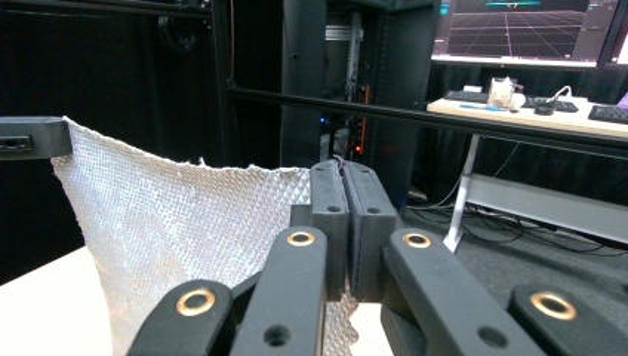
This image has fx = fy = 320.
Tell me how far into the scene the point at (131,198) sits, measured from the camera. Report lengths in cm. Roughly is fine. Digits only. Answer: 19
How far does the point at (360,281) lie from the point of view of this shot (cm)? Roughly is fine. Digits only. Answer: 8
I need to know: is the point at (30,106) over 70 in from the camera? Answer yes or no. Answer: no
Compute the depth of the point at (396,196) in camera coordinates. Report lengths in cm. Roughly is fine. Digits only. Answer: 166
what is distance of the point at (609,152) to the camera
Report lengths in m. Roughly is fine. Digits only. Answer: 0.77
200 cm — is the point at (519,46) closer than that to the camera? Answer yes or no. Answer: yes
